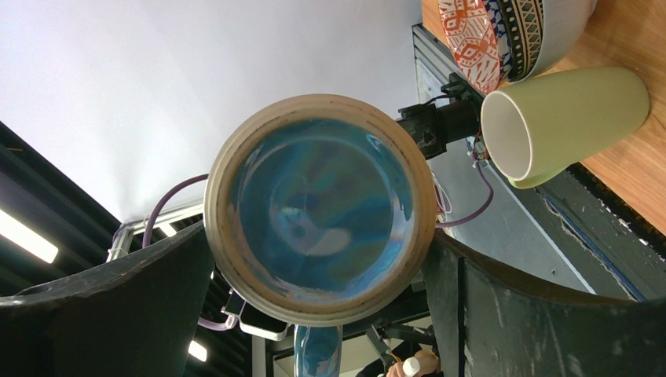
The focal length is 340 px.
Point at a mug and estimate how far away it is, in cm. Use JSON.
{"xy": [561, 115], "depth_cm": 25.3}
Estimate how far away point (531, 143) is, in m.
0.25
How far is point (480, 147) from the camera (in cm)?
58.4
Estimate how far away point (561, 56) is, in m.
0.28
